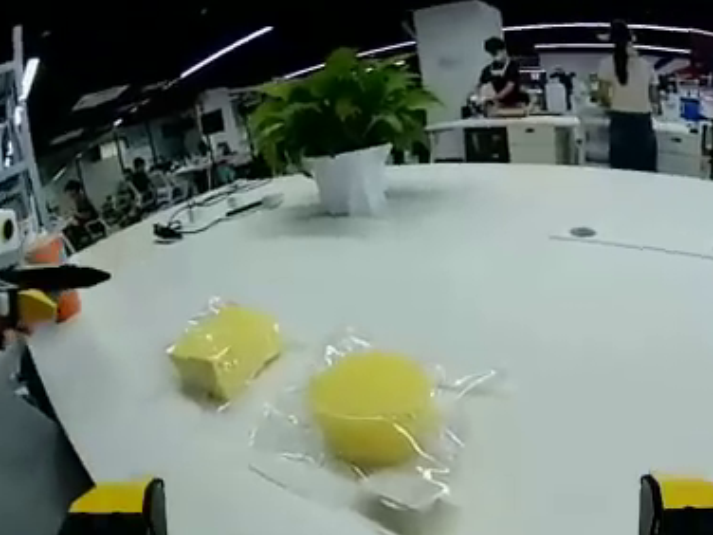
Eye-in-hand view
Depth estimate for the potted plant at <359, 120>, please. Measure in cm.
About 67.2 cm
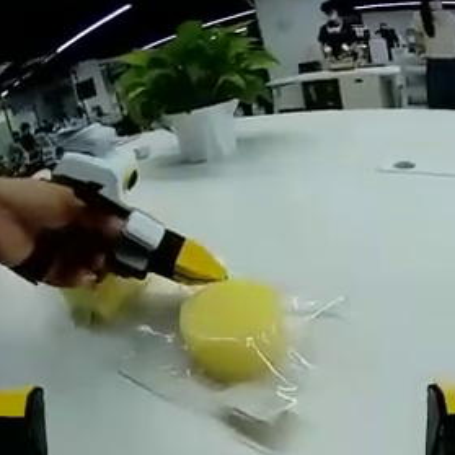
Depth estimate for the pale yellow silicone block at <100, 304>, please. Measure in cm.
About 32.3 cm
